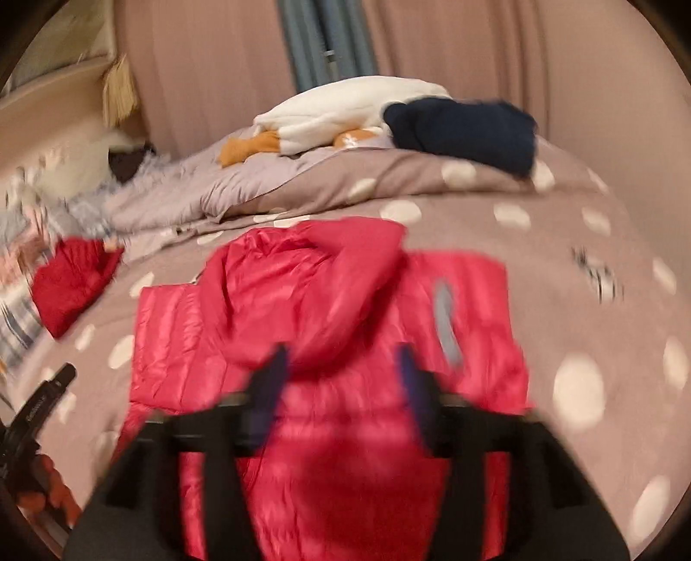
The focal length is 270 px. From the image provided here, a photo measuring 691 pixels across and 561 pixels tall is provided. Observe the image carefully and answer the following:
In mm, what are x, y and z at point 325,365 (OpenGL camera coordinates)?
(-16, -64, -197)

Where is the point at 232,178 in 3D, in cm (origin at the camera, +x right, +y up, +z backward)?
(-25.6, 23.3, -52.7)

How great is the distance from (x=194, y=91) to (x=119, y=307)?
4.197 ft

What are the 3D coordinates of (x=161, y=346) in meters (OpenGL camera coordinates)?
(-0.207, -0.072, -0.238)

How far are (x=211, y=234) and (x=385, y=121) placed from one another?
0.429m

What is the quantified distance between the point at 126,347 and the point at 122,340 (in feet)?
0.090

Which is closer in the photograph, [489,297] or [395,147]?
[489,297]

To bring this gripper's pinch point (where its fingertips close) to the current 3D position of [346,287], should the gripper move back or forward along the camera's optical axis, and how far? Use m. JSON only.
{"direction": "forward", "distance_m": 0.058}

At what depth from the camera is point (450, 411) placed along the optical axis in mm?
74

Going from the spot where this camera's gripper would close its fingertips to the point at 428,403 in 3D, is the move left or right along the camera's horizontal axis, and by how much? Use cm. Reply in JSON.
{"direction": "right", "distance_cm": 2.7}

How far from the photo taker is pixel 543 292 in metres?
0.242

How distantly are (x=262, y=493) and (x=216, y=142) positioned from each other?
155.3 cm

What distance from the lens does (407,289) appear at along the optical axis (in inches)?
8.41

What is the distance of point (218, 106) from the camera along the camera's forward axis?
1.051 meters

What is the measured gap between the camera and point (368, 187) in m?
0.441

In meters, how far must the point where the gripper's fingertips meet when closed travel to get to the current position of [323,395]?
0.080

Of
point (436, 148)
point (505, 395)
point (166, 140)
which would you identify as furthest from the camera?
point (166, 140)

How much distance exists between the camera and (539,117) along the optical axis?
86.1 cm

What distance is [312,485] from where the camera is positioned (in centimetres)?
13.3

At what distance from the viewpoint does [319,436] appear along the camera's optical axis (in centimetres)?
16.4

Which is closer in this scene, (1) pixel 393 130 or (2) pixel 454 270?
(2) pixel 454 270

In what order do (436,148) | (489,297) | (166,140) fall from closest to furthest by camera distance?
(489,297) < (436,148) < (166,140)

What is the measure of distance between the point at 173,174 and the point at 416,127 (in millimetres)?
956

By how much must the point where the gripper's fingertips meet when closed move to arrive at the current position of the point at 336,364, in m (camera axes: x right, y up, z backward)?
(-0.009, -0.027, -0.070)

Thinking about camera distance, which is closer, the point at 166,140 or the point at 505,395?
the point at 505,395

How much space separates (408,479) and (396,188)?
430 mm

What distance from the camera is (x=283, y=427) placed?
6.76 inches
